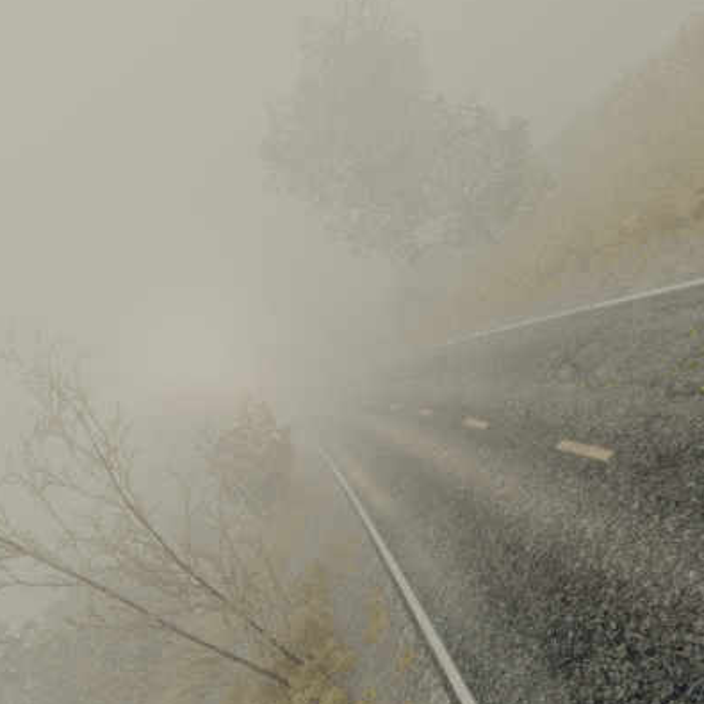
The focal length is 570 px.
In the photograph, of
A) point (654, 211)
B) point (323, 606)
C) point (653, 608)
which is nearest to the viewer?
point (653, 608)

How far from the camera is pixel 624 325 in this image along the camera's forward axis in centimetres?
1100

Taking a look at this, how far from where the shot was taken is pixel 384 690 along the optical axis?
9.40 m

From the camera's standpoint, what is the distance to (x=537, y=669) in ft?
21.6

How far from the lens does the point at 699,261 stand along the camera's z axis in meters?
10.8

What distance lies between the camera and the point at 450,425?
15.5 meters

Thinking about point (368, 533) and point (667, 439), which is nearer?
point (667, 439)

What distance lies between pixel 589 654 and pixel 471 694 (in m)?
1.90

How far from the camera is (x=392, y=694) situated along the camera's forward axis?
911 centimetres

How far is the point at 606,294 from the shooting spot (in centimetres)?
1345

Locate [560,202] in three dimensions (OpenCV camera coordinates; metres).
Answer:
(8.82, -6.44, 24.61)

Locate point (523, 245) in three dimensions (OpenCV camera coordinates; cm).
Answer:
(758, -485, 2581)

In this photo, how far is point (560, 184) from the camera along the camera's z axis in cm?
2886

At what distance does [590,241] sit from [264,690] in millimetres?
14277

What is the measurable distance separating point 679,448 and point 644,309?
4487mm

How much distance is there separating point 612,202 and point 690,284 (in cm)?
940

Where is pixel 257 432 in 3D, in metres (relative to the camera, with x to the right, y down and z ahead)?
(-4.58, 3.78, 27.28)

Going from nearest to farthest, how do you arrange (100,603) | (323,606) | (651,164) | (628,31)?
1. (323,606)
2. (651,164)
3. (100,603)
4. (628,31)

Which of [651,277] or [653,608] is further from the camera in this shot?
[651,277]

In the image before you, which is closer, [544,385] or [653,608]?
[653,608]

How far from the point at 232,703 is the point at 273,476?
13.6 m

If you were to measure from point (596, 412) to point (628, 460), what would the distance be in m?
1.72
